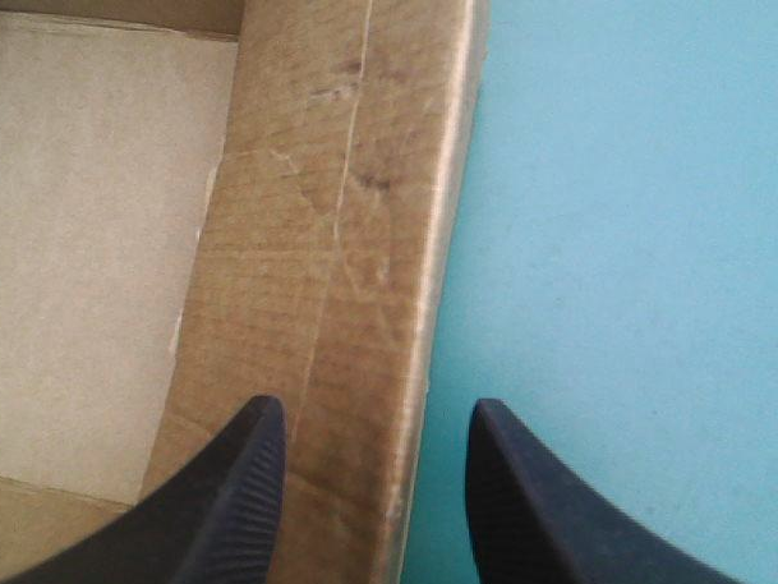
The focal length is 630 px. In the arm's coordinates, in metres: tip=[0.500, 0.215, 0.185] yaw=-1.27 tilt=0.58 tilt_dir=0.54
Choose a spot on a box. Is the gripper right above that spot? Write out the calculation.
Box: at (345, 256)
Spot straight below the gripper: (374, 442)
Offset right in the picture ≈ -0.008 m
Offset up in the picture ≈ 0.038 m
Picture right, in the arm's axes = (cos(yaw), sin(yaw)) = (cos(-1.27), sin(-1.27)) = (0.296, -0.955)
Picture up, in the arm's axes = (-sin(yaw), cos(yaw)) = (0.955, 0.296)
Move = offset right × picture right + offset up × picture up = -0.008 × (0.296, -0.955) + 0.038 × (0.955, 0.296) = (0.034, 0.019) m
Target = tip + move = (0.500, 0.215) + (0.034, 0.019) = (0.534, 0.234) m
Length of the move = √(0.034² + 0.019²) = 0.039 m
Lined up (within 0.02 m)? 0.039 ≥ 0.02, so no
